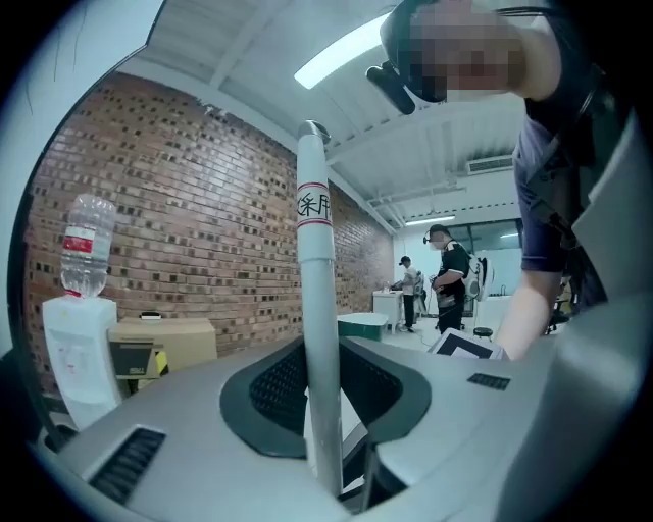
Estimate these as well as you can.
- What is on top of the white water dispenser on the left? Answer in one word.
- Bottle
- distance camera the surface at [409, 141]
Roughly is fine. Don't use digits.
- one hundred sixty-three centimetres
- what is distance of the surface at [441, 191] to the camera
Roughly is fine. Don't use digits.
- two hundred thirty-nine centimetres
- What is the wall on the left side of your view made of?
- It is made of brick.
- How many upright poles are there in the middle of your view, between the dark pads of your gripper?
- There is one upright pole.
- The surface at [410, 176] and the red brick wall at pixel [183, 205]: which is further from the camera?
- the surface at [410, 176]
